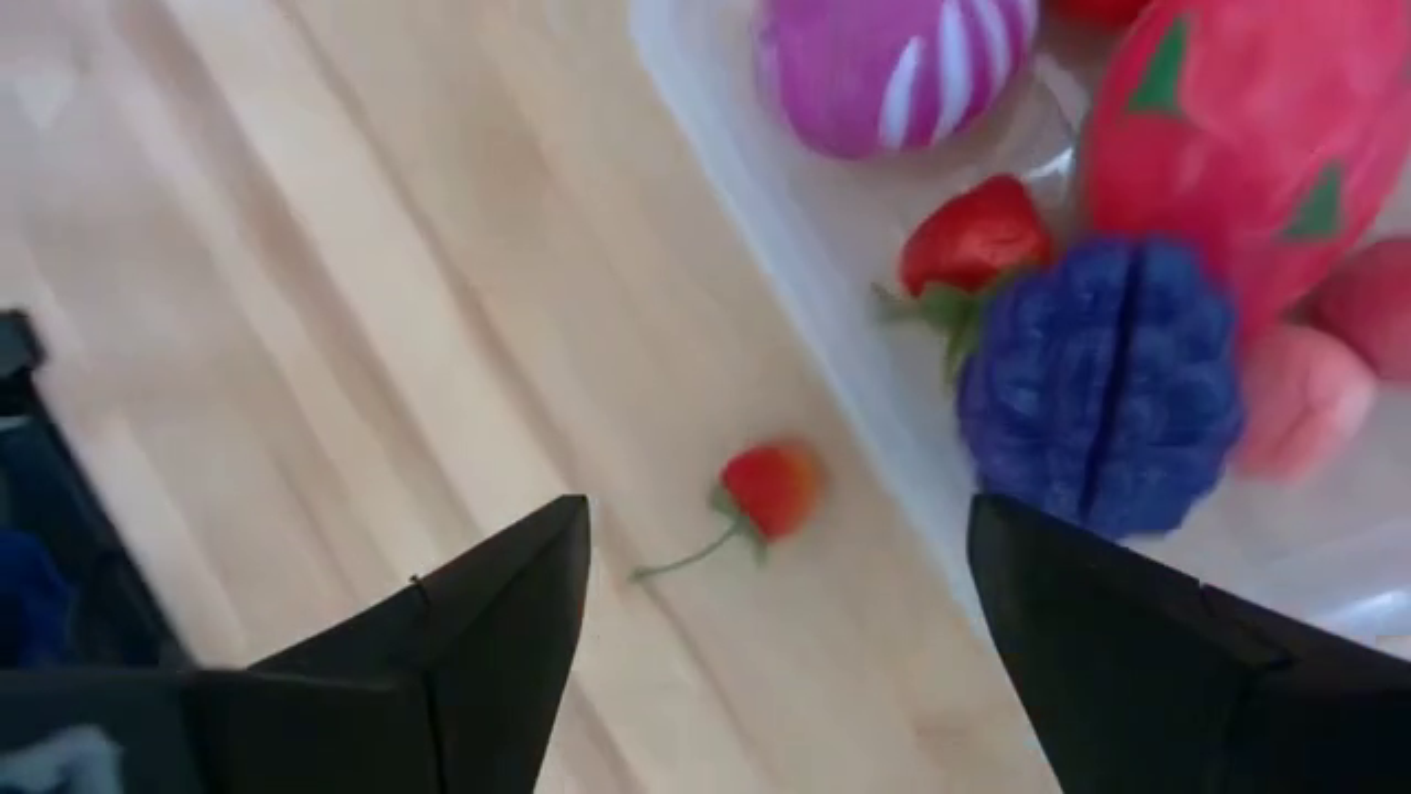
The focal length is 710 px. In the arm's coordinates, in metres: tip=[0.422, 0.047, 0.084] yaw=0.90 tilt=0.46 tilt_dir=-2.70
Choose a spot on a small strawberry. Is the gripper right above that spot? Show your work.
Small strawberry: at (977, 241)
Spot straight below the gripper: (882, 425)
Offset right in the picture: about 0.023 m
Offset up in the picture: about 0.045 m
Picture right, in the arm's axes = (cos(yaw), sin(yaw)) = (cos(0.90), sin(0.90)) = (0.622, 0.783)
Picture up, in the arm's axes = (-sin(yaw), cos(yaw)) = (-0.783, 0.622)
Move = offset right * picture right + offset up * picture up = 0.023 * (0.622, 0.783) + 0.045 * (-0.783, 0.622) = (-0.021, 0.046) m
Goal = tip + move = (0.422, 0.047) + (-0.021, 0.046) = (0.401, 0.093) m
Distance to move = sqrt((-0.021)^2 + 0.046^2) = 0.051 m
Lined up (within 0.02 m)? 0.051 >= 0.02, so no
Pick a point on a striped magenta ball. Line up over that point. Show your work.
Striped magenta ball: at (894, 56)
Spot straight below the gripper: (882, 425)
Offset right in the picture: about 0.008 m
Offset up in the picture: about 0.077 m
Picture right, in the arm's axes = (cos(yaw), sin(yaw)) = (cos(0.90), sin(0.90)) = (0.622, 0.783)
Picture up, in the arm's axes = (-sin(yaw), cos(yaw)) = (-0.783, 0.622)
Move = offset right * picture right + offset up * picture up = 0.008 * (0.622, 0.783) + 0.077 * (-0.783, 0.622) = (-0.055, 0.054) m
Goal = tip + move = (0.422, 0.047) + (-0.055, 0.054) = (0.367, 0.101) m
Distance to move = sqrt((-0.055)^2 + 0.054^2) = 0.077 m
Lined up already (within 0.02 m)? 0.077 >= 0.02, so no
